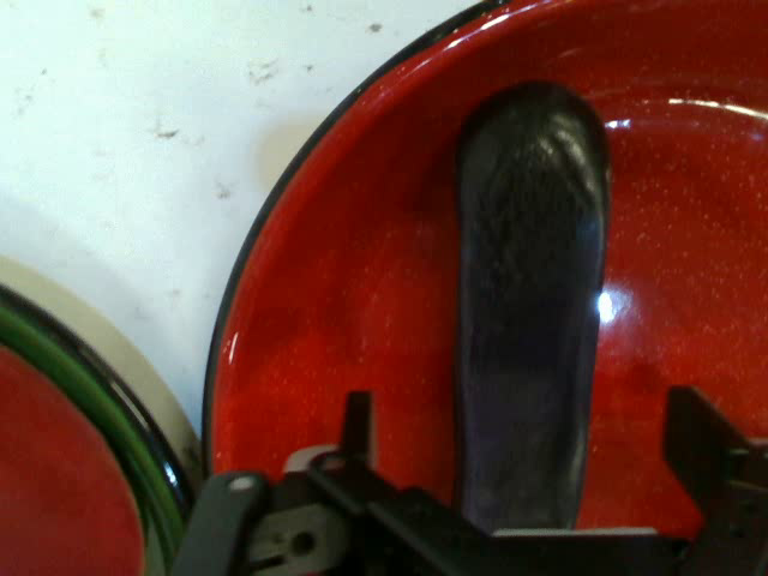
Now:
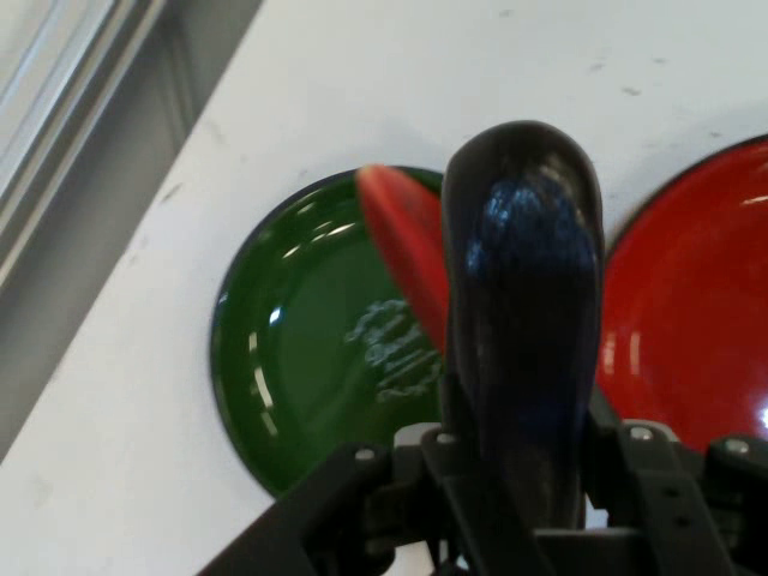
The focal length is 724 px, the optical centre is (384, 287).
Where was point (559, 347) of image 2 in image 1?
moved
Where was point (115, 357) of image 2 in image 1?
out of view
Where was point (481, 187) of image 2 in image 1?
moved
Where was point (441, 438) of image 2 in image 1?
on the gripper
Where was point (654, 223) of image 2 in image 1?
[284, 258]
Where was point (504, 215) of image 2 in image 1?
moved
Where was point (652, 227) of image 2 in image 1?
[282, 266]
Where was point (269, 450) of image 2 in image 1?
out of view
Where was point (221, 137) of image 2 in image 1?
out of view
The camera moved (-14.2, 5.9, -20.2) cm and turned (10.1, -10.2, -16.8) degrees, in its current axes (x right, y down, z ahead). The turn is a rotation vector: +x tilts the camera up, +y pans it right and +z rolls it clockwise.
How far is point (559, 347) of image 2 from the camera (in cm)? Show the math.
Same point in image 1: it moved, so can't triangulate
Depth ≈ 14.8 cm
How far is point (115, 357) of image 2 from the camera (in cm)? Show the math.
Same point in image 1: out of view, so can't triangulate
Depth ≈ 51.6 cm
